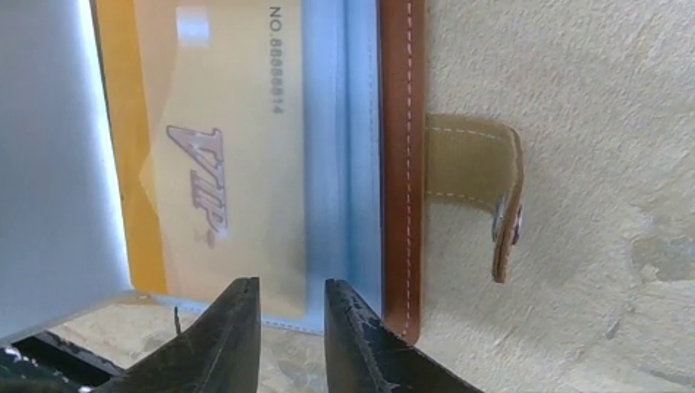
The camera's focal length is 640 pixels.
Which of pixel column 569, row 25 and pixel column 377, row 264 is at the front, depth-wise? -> Pixel column 569, row 25.
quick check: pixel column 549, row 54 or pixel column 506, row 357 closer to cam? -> Pixel column 549, row 54.
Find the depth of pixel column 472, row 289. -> Approximately 16.4 cm.
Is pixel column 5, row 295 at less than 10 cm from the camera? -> No.
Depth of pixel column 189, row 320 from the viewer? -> Approximately 19.7 cm.
